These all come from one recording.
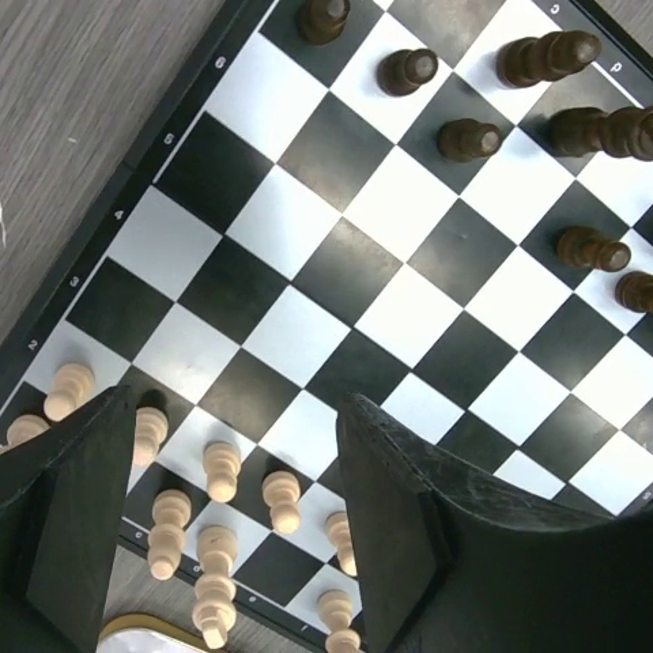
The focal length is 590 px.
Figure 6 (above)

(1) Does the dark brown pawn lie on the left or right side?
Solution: Right
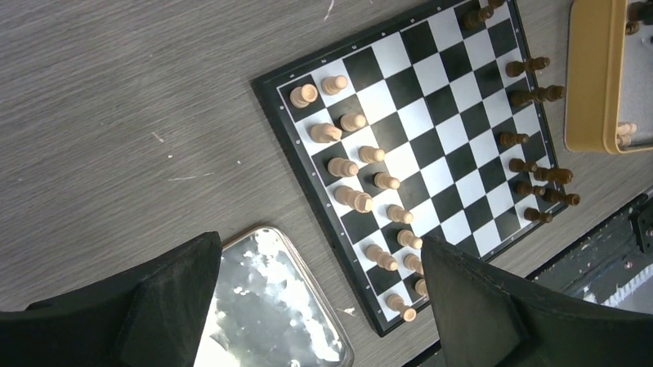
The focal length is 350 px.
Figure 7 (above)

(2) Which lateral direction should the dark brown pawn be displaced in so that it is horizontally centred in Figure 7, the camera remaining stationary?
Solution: Left
